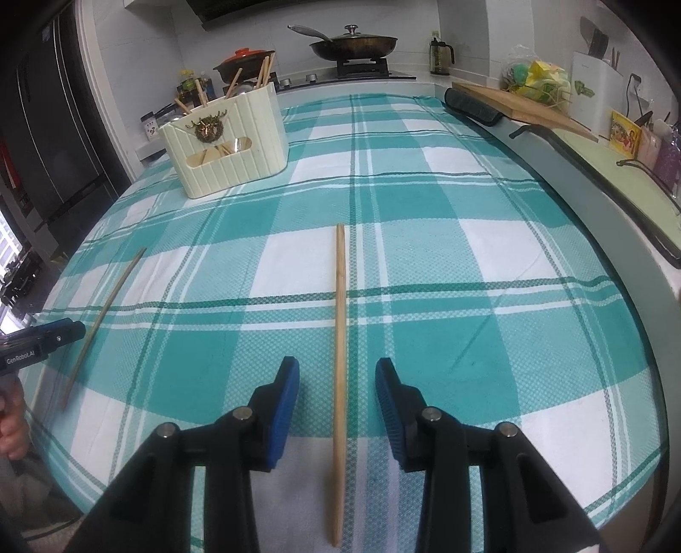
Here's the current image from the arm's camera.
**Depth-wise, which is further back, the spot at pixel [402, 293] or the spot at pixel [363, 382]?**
The spot at pixel [402, 293]

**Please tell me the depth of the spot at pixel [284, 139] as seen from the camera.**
0.340 m

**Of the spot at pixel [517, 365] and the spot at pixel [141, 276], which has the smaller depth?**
The spot at pixel [517, 365]

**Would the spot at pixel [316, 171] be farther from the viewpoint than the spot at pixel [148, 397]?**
Yes

